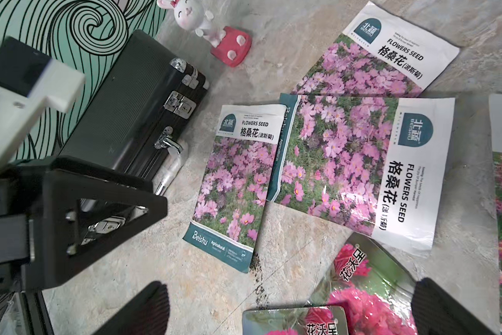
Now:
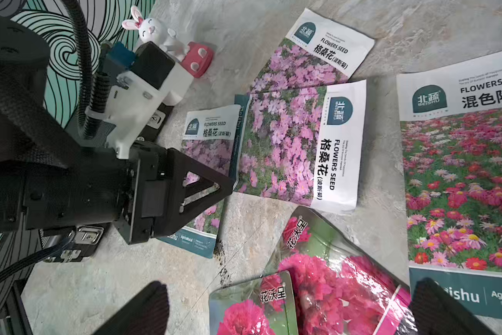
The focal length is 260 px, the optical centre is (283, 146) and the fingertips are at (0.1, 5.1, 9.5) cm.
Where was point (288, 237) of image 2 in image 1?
[341, 267]
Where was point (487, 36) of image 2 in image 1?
out of view
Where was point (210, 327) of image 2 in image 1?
out of view
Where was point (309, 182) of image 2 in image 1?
[371, 208]
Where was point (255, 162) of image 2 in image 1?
[302, 173]
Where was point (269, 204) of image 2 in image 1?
[316, 223]
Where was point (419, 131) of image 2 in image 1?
out of view
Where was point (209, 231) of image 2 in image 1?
[244, 243]
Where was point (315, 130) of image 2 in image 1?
[382, 149]
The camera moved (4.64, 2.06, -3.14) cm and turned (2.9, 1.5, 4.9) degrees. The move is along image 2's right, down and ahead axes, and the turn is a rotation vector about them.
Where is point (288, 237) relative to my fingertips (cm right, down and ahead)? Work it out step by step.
In image 1: (341, 267)
Lens distortion: small
Without the rotation = (341, 267) rotated by (-2.9, -1.5, -4.9) degrees = (346, 277)
Parallax in x = 346 − 288 = 58 px
Pixels from centre = 346 − 283 = 63 px
Depth = (focal length × move right − pixels from centre × move ahead) ÷ parallax = (260 × 4.64 − 63 × (-3.14)) ÷ 58 = (1206.4 − (-197.82)) ÷ 58 = 1404.22 ÷ 58 = 24.2 cm
Right of the camera ≈ 0.4 cm
Down from the camera ≈ 8.0 cm
Offset = (right, down, depth) − fingertips = (0.4, 8.0, 24.2) − (0.1, 5.1, 9.5) = (0.3, 2.9, 14.7) cm
Between the fingers? no
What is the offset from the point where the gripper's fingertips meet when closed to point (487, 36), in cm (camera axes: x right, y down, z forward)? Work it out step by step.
In image 1: out of view, so can't triangulate
Estimated depth ≈ 21.2 cm
Right of the camera ≈ 16.7 cm
Down from the camera ≈ -8.4 cm
Offset = (right, down, depth) − fingertips = (16.7, -8.4, 21.2) − (0.1, 5.1, 9.5) = (16.6, -13.5, 11.7) cm
Between the fingers? no
